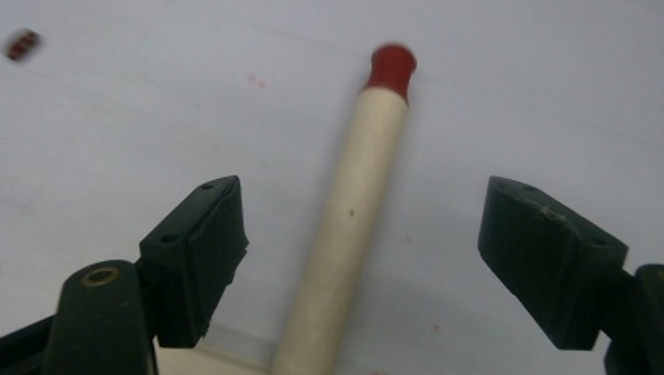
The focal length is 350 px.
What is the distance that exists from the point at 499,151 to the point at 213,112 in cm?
13.9

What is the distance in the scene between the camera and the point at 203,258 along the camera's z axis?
0.074 m

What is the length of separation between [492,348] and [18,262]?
0.623 feet

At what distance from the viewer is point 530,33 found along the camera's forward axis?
0.201 m

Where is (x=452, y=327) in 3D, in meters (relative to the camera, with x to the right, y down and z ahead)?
(0.048, 0.056, 0.141)

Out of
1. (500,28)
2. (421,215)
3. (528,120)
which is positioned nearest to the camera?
(421,215)

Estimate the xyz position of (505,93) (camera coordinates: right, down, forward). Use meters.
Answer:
(0.092, -0.050, 0.185)

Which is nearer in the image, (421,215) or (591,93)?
(421,215)

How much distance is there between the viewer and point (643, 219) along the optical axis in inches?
6.50

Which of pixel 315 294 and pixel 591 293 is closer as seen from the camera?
pixel 591 293

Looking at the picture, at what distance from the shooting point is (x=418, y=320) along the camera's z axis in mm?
141

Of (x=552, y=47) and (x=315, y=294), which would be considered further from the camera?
(x=552, y=47)

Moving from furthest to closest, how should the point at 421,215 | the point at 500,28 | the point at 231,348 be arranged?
the point at 500,28
the point at 421,215
the point at 231,348

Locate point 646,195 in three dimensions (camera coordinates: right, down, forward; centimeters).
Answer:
(15.4, 0.4, 17.0)

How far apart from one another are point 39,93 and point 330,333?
17.2 cm

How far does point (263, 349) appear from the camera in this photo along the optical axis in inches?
5.24

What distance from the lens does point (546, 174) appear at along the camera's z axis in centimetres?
16.9

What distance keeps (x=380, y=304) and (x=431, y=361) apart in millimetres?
28

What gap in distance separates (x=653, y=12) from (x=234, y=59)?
0.816ft

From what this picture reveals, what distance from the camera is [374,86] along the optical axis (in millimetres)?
168

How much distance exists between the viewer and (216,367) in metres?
0.130

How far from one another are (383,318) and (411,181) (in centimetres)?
6.2

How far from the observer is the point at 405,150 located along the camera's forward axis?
168mm
